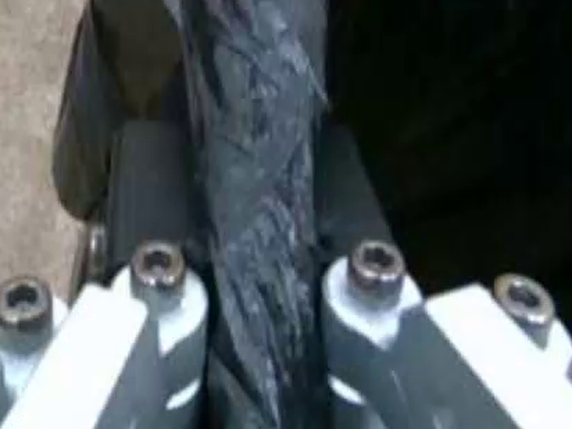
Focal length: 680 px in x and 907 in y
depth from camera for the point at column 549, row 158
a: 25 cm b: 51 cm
a: 25 cm

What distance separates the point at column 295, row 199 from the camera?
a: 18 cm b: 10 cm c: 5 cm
b: 10 cm

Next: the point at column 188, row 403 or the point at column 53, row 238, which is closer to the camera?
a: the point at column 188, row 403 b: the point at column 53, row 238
a: the point at column 188, row 403

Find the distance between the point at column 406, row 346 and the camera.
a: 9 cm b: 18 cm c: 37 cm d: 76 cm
a: 9 cm

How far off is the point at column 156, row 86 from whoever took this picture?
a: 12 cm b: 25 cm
a: 12 cm

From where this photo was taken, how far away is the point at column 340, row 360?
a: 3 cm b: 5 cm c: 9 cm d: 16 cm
c: 9 cm

